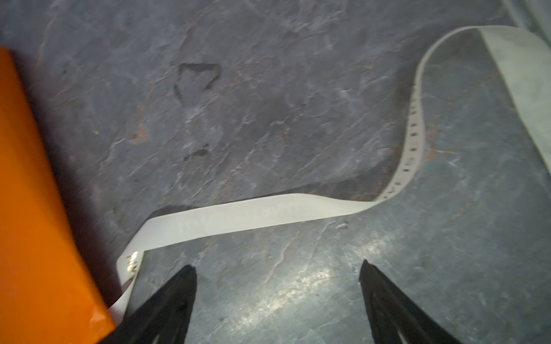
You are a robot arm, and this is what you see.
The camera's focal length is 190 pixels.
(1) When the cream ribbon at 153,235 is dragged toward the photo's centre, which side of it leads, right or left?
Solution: right
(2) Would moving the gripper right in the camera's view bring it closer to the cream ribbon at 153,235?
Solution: no
